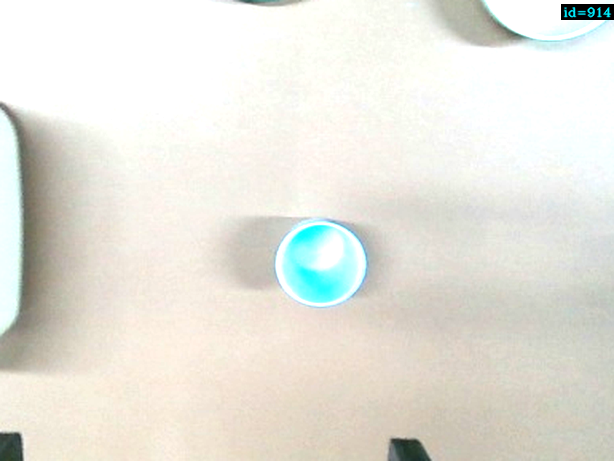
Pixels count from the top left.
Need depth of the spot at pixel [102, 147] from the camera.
60.6cm

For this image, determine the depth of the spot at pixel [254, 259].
64.2cm

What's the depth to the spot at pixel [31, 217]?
61.3cm

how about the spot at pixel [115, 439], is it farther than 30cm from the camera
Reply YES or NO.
YES

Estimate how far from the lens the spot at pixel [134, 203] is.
62.0cm

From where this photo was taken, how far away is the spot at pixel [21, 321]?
63.3cm

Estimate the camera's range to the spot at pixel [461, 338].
67.6cm

